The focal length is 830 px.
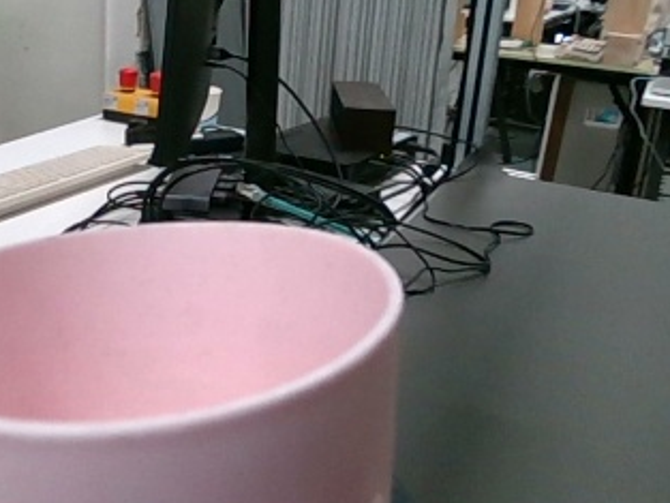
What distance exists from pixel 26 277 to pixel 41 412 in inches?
0.90

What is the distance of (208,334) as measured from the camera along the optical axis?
0.145 meters

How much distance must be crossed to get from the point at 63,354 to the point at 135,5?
2.330 meters

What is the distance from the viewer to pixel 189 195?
1.039 meters

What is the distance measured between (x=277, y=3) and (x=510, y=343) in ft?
1.644

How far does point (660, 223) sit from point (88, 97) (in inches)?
66.78

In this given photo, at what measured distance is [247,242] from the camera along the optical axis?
0.463ft

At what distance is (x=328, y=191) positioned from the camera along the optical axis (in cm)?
111.8

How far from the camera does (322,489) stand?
0.310ft

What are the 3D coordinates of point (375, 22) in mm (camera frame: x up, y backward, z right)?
(715, -2579, 123)

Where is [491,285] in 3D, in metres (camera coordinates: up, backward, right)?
(-0.038, -0.989, 0.176)

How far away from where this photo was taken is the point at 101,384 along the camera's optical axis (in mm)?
141

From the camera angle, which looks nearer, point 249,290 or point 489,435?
point 249,290

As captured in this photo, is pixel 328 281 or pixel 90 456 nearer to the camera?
pixel 90 456

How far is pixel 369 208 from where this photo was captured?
1.123 m

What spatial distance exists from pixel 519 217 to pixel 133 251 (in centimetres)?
113.3

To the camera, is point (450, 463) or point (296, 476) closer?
point (296, 476)

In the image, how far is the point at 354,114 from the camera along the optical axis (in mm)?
1294

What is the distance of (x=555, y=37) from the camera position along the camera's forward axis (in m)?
3.094

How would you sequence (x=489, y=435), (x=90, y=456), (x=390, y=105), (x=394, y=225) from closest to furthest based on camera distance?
(x=90, y=456) → (x=489, y=435) → (x=394, y=225) → (x=390, y=105)

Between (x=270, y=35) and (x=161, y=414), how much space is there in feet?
3.099

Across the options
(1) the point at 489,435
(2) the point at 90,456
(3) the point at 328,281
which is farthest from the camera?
(1) the point at 489,435

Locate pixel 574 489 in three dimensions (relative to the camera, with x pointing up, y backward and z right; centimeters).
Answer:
(-17.5, -65.1, 17.5)
